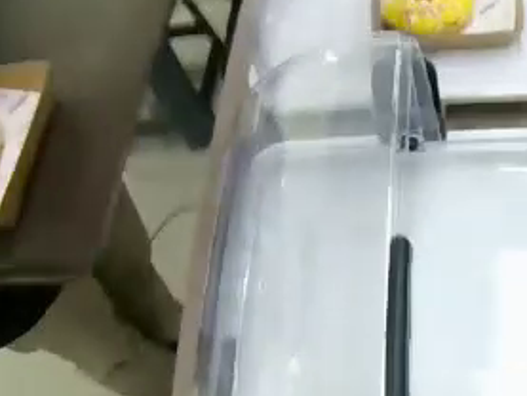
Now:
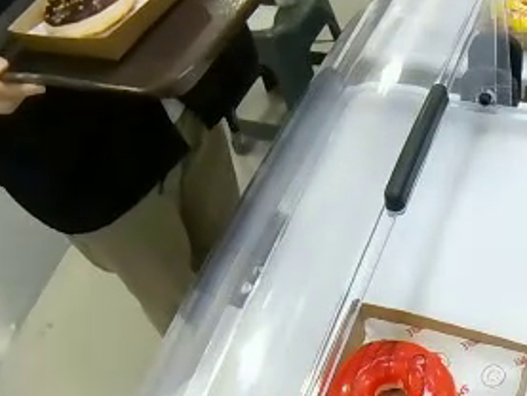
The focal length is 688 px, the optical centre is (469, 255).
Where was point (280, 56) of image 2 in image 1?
hidden
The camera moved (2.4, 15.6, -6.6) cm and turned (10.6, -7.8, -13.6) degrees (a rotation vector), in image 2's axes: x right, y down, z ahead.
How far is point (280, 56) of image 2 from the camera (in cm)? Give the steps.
Same point in image 1: hidden, so can't triangulate
Depth ≈ 162.2 cm
